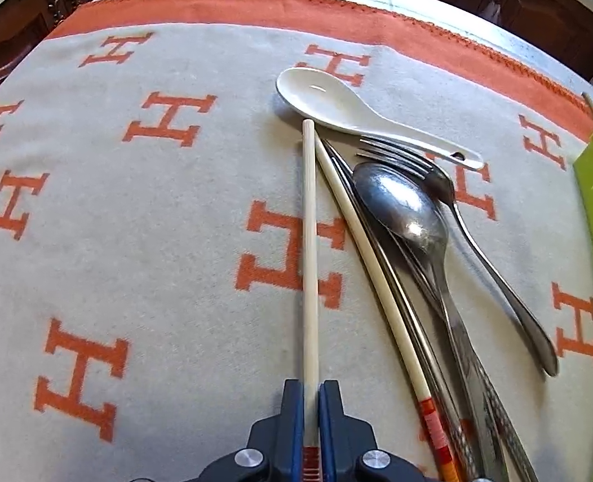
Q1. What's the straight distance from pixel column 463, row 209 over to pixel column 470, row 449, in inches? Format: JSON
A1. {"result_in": 4.9}

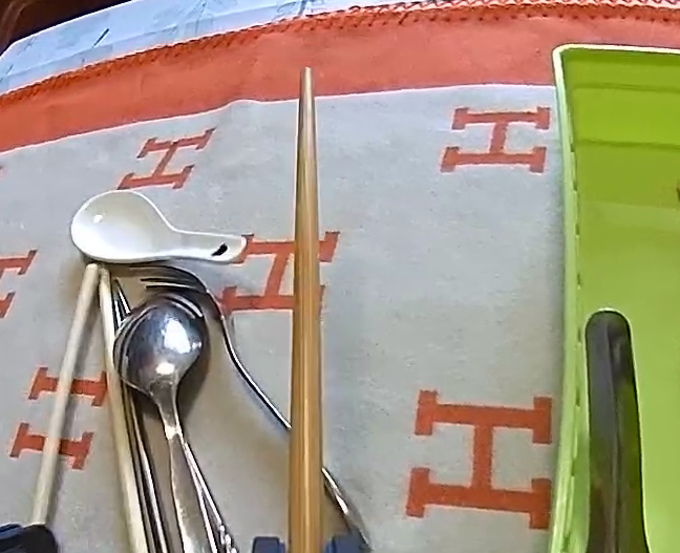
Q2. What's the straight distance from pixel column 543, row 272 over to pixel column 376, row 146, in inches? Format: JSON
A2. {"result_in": 4.2}

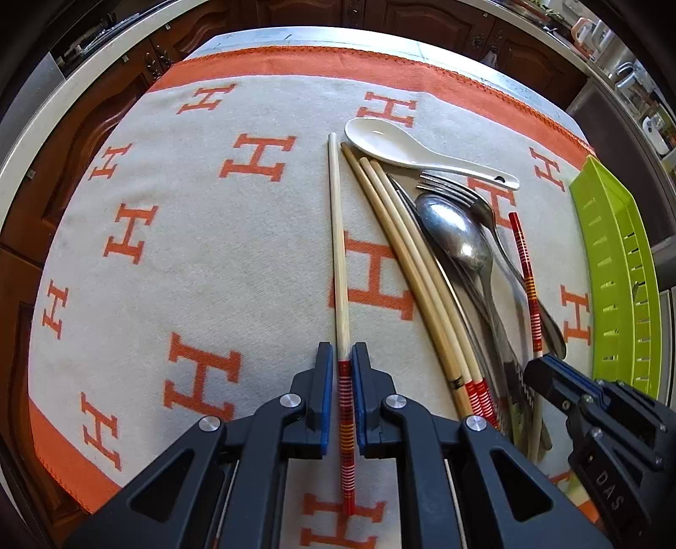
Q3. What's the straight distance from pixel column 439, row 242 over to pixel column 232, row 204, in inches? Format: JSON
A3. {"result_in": 5.0}

